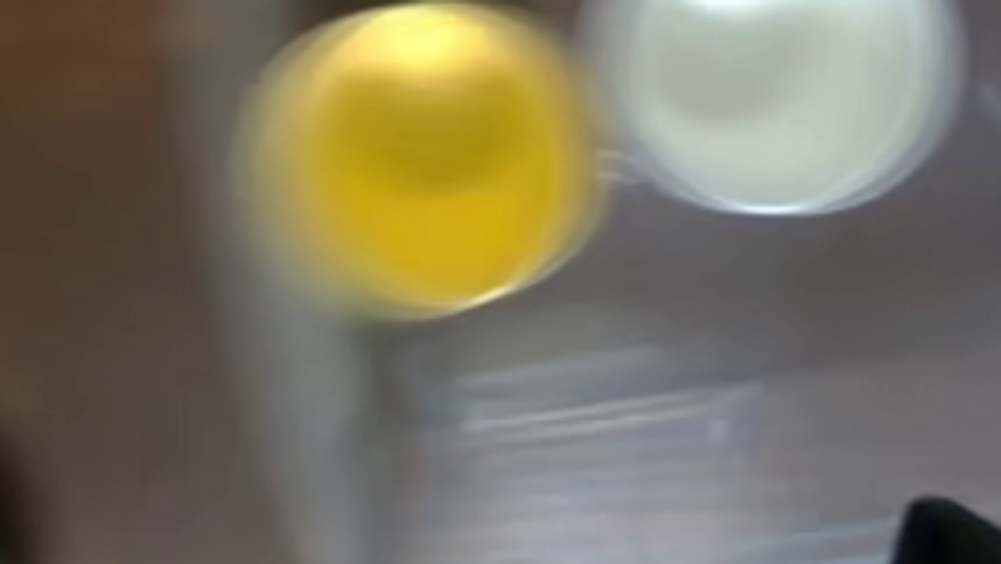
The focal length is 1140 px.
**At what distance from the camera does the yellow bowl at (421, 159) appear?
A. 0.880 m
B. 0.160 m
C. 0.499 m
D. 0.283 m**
D

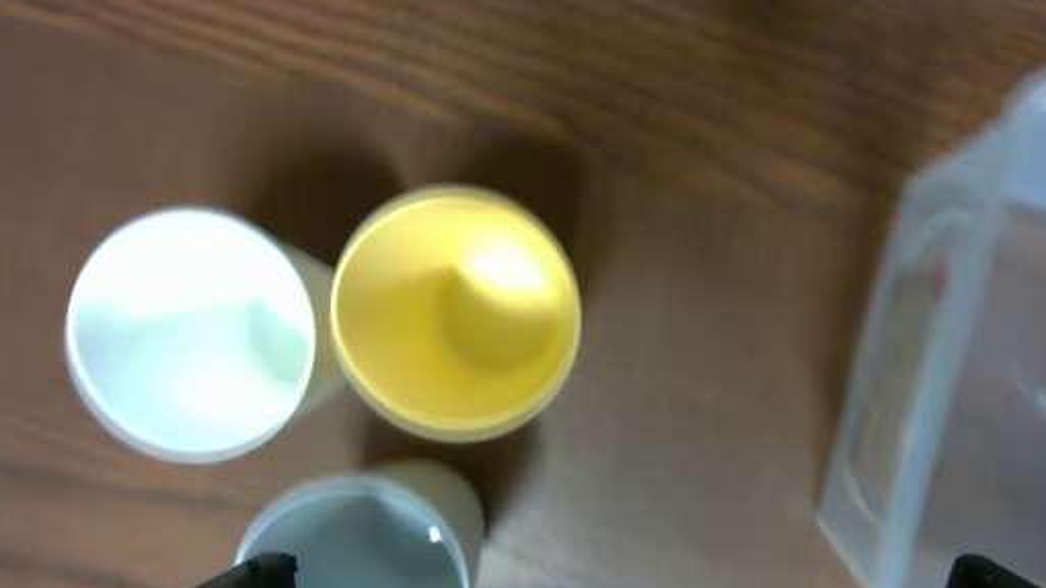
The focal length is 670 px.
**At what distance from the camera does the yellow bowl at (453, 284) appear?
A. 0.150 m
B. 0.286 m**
B

